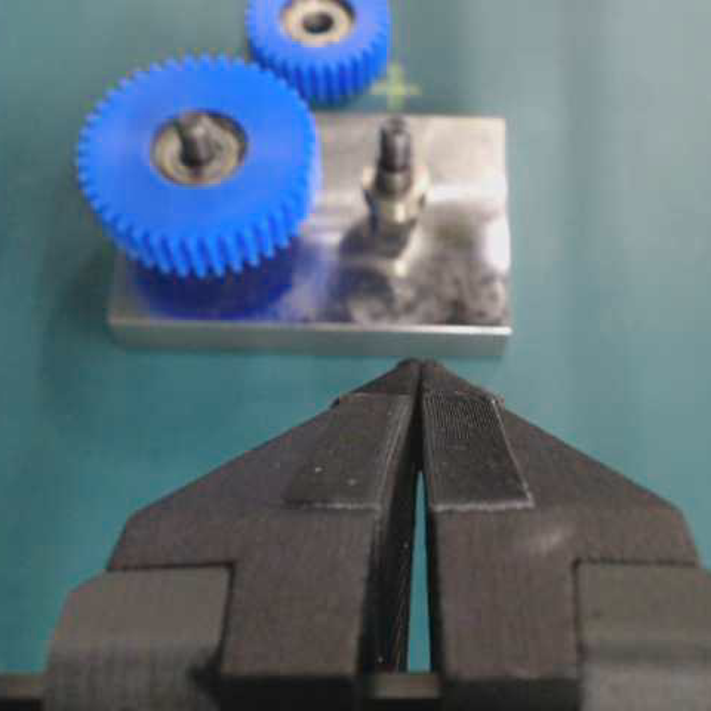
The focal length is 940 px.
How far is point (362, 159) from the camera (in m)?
0.392
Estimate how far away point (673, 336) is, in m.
0.388
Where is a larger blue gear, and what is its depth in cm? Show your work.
Position in the image: (202, 230)
Edges: (78, 178), (318, 156)
Apparent size = √((318 − 78)² + (178 − 156)²) = 241 px
Physical size ≈ 8.4 cm
Distance = focal length × physical size ÷ apparent size = 940 × 8.4 ÷ 241 = 32.8 cm
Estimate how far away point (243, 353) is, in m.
0.373
